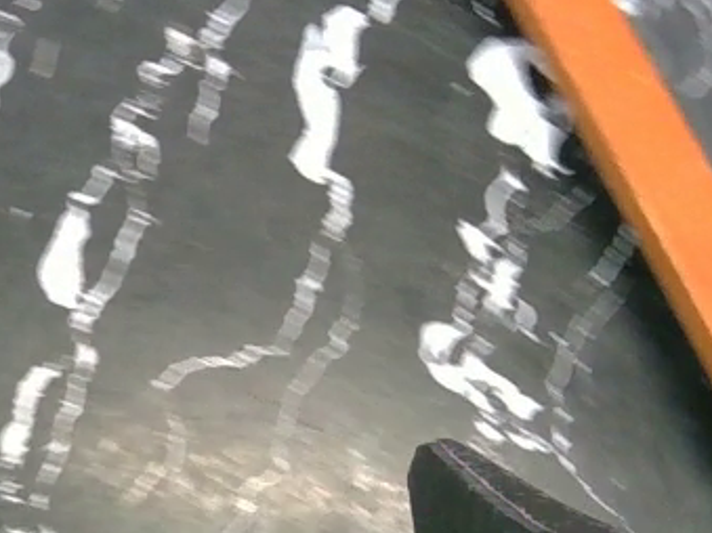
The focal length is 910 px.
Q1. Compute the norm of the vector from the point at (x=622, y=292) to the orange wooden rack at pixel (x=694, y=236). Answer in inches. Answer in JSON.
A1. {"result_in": 1.0}

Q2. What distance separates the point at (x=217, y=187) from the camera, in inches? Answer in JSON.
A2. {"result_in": 9.5}

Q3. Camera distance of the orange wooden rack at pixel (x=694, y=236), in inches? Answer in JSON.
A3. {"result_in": 8.8}

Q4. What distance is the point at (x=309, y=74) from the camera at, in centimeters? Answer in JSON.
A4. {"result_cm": 25.5}

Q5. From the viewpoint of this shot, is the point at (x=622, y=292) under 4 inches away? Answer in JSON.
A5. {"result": false}

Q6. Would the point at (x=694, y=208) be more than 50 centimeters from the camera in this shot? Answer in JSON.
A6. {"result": false}

